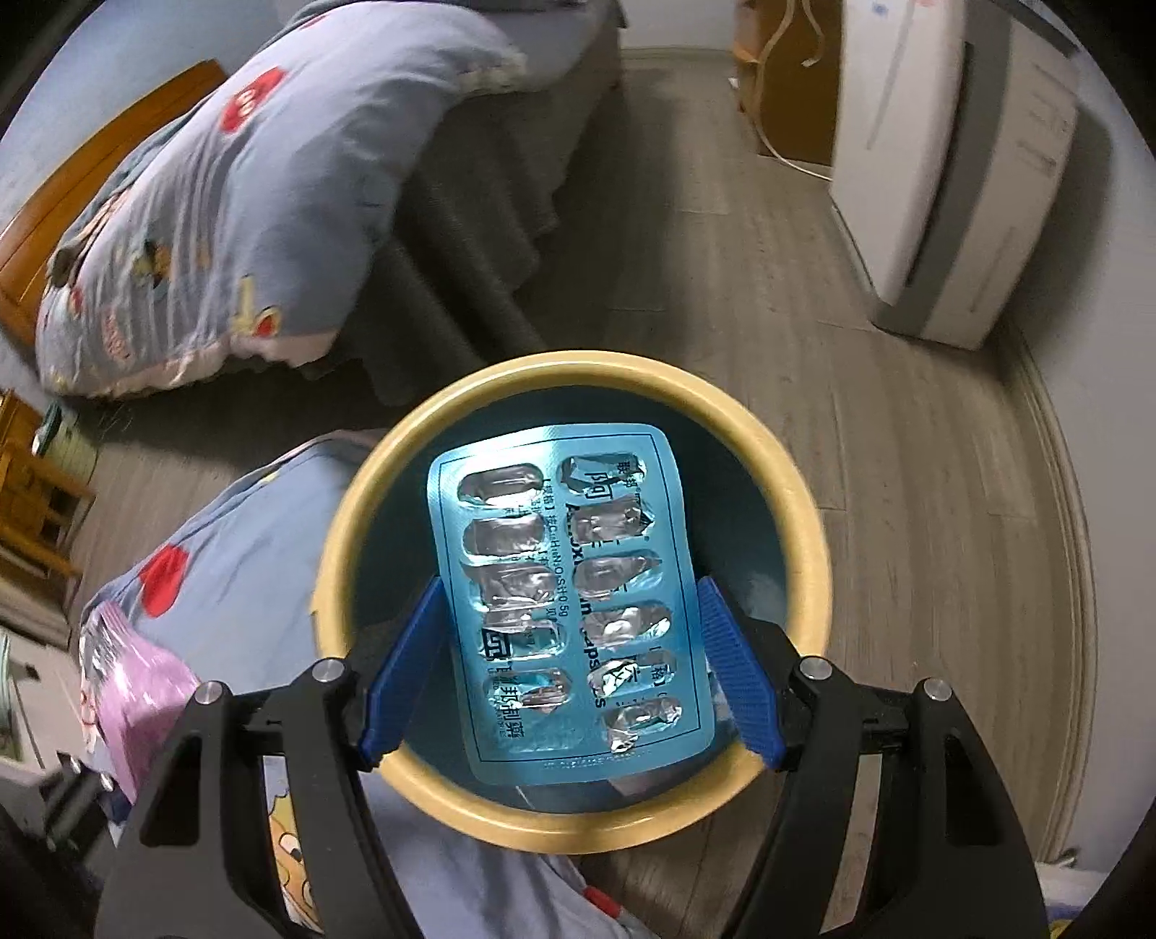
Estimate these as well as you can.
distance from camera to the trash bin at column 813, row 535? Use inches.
Its depth is about 7.0 in.

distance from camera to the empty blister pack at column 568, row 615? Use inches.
Its depth is about 4.1 in.

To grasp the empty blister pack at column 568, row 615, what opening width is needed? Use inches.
About 2.5 in.

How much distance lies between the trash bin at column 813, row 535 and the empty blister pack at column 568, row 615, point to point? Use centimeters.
Best guess: 13.2 cm.

